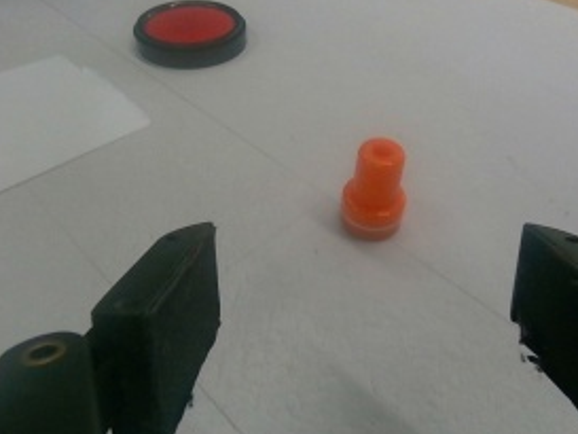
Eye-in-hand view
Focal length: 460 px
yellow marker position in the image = Not in this picture.
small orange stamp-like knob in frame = Yes.
